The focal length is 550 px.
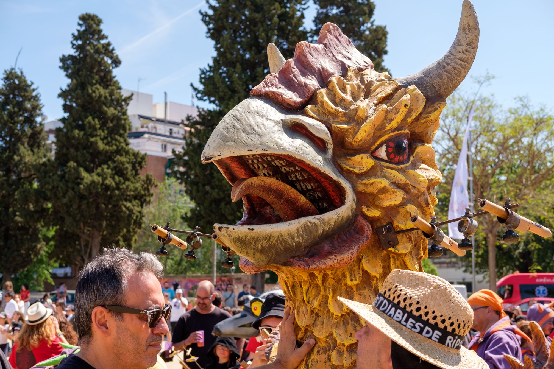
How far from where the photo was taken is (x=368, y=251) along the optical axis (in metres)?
2.50

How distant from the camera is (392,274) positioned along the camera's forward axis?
6.94ft

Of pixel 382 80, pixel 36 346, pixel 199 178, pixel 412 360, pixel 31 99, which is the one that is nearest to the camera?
pixel 412 360

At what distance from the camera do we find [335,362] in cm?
243

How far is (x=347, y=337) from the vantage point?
7.99 ft

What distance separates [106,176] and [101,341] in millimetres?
23404

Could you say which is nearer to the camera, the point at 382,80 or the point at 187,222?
the point at 382,80

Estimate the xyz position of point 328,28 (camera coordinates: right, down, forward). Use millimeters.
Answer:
(266, -804, 2843)

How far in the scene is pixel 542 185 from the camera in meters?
23.0

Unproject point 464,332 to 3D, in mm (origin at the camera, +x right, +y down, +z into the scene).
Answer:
(684, 540, 2012)

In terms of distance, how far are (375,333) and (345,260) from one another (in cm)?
35

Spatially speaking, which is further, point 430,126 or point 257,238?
point 430,126

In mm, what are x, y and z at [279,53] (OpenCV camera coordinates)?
(16, -786, 3308)

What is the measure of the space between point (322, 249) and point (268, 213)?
37 centimetres

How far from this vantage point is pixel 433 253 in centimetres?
252

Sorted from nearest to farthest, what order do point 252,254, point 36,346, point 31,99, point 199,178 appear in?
1. point 252,254
2. point 36,346
3. point 199,178
4. point 31,99

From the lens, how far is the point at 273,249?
88.7 inches

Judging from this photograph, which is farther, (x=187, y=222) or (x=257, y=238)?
(x=187, y=222)

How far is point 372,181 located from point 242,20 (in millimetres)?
18785

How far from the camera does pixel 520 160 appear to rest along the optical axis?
22.4 m

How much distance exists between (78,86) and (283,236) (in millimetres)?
25282

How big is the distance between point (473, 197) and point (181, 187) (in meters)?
27.6

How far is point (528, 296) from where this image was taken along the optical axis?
2115 centimetres
